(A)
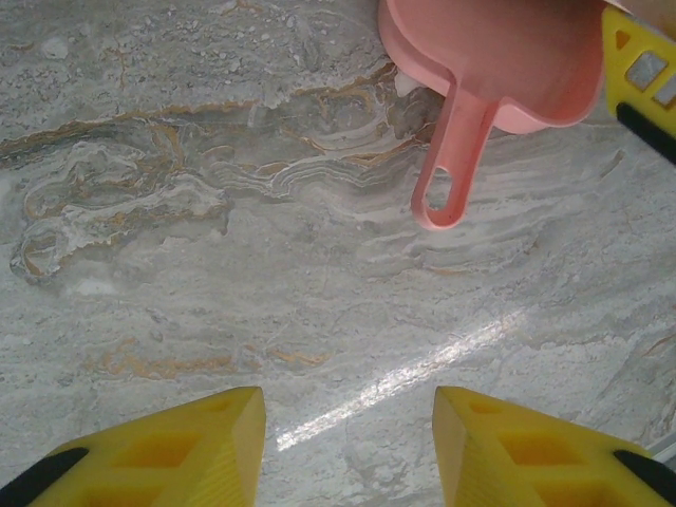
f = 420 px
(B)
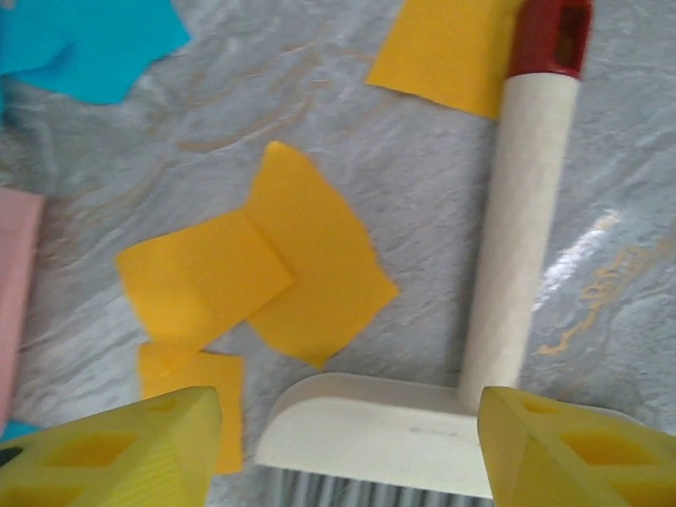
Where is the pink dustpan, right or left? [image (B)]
left
